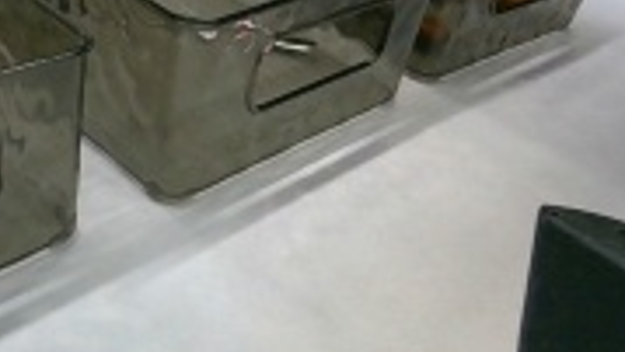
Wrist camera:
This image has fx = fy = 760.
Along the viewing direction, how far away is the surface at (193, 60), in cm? 24.6 cm
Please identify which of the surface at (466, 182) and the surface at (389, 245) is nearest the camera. The surface at (389, 245)
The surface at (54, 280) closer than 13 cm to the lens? No
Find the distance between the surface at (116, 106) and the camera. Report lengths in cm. 27.7 cm
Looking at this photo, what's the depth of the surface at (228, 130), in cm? 28.1 cm
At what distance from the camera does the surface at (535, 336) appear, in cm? 10.0 cm
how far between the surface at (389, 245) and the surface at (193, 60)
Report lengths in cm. 10.4 cm
